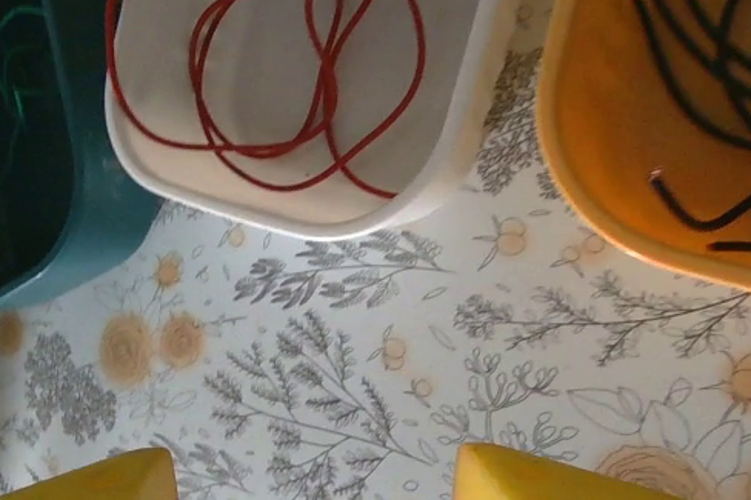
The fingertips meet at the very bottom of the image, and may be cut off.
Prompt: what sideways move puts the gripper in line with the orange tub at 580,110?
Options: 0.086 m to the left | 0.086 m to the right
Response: 0.086 m to the right

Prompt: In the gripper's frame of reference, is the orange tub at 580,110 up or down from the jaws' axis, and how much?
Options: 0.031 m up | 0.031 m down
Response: 0.031 m up

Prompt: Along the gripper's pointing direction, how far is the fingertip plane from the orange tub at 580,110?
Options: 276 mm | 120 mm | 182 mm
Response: 120 mm

